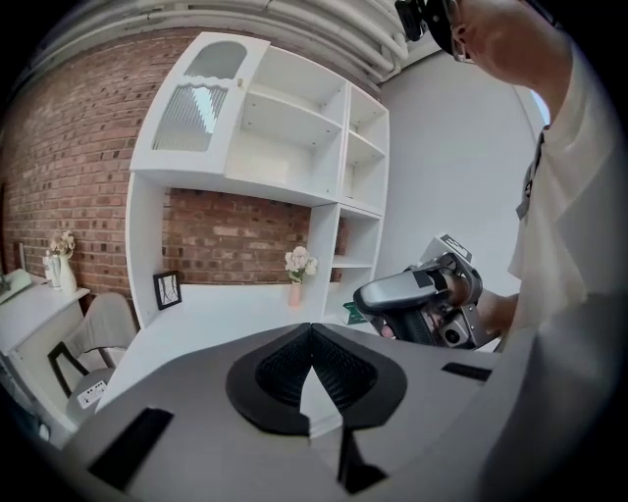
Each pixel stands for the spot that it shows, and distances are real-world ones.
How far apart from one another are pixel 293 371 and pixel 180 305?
2.501 feet

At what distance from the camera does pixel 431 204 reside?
75.2 centimetres

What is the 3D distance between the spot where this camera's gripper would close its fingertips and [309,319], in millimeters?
576

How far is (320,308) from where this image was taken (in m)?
0.645

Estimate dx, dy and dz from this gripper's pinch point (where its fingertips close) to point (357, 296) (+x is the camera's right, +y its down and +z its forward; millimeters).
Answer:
(35, -9, 25)

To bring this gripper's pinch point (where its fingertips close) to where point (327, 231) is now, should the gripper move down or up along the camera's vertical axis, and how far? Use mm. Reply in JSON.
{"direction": "up", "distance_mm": 134}

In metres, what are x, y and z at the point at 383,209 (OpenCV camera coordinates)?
(0.358, -0.210, 0.698)

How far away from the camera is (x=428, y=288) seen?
0.122 meters

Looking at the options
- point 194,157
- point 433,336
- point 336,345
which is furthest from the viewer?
point 194,157

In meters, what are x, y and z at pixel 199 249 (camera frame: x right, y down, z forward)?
(-0.549, -0.005, 0.616)

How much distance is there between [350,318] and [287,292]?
0.366 m

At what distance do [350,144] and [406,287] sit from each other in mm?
744

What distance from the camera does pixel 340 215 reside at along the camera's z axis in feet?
2.458

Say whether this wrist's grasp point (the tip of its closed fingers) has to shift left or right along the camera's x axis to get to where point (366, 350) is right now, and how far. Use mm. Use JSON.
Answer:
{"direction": "right", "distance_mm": 20}

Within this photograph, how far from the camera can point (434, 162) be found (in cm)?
70.8

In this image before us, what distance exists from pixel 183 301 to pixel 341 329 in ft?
2.602

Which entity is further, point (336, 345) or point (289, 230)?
point (289, 230)

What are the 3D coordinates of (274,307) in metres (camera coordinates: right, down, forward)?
(-0.189, 0.280, 0.686)

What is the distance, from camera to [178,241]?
1.835 ft

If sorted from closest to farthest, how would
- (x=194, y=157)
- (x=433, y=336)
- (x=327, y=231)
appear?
(x=433, y=336) < (x=194, y=157) < (x=327, y=231)

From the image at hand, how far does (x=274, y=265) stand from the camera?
814 mm

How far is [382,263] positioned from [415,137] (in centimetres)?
97.5

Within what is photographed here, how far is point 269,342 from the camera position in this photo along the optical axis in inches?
3.00

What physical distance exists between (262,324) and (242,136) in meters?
0.831

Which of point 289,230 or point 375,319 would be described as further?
point 289,230

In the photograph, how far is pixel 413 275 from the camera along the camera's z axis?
0.430ft
